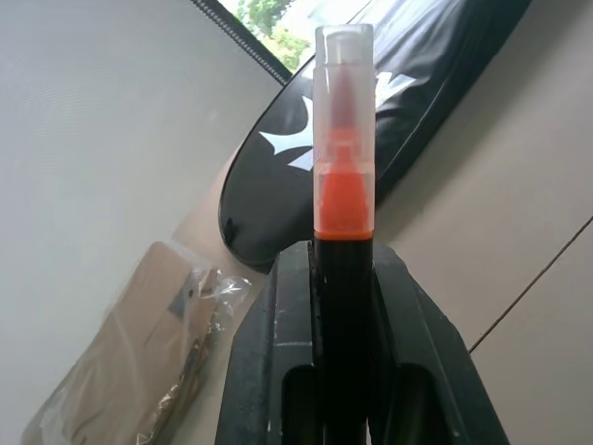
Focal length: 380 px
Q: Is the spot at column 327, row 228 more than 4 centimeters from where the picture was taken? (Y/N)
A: Y
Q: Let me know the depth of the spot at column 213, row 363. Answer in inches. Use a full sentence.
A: In this image, the depth of the spot at column 213, row 363 is roughly 12 inches.
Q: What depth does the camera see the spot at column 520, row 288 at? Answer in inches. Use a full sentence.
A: Looking through the camera, the spot at column 520, row 288 is about 7 inches away.
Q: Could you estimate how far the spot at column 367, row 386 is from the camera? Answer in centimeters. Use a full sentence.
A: The camera sees the spot at column 367, row 386 at a depth of 7 centimeters.
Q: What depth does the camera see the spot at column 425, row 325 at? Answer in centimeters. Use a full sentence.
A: The range from the camera to the spot at column 425, row 325 is 6 centimeters.
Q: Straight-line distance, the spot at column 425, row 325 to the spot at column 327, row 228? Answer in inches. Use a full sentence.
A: The direct distance between the spot at column 425, row 325 and the spot at column 327, row 228 works out to 1 inch.
